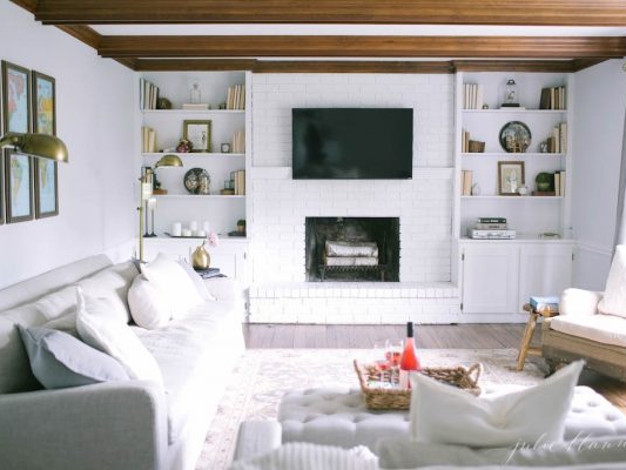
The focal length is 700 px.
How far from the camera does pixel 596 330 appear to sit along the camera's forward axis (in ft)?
15.7

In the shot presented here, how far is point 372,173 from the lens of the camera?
7.11m

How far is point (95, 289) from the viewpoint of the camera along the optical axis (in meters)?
4.25

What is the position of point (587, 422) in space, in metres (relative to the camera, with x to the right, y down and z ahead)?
(1.11, 0.76, 2.85)

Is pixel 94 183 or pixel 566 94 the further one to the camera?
pixel 566 94

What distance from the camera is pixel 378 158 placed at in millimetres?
7113

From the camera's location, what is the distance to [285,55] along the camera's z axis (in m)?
6.09

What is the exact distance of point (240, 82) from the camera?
23.9 ft

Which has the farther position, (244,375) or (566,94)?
(566,94)

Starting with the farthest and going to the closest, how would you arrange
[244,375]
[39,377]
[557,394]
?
[244,375]
[39,377]
[557,394]

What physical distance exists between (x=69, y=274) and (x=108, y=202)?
1799 millimetres

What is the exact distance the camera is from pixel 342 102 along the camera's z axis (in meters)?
7.18

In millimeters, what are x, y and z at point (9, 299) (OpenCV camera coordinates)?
(-1567, 331, 3646)

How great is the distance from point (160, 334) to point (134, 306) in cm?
29

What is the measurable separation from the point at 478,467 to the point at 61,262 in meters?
4.06

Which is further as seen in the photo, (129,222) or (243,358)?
(129,222)

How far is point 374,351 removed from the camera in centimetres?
575

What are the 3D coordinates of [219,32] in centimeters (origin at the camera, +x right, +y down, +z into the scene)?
(-77, -166, 576)

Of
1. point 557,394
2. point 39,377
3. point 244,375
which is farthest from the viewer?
point 244,375

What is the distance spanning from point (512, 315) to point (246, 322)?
2678mm

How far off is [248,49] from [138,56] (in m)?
1.00

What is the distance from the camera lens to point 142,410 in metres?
2.79

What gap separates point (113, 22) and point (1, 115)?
1.07 metres
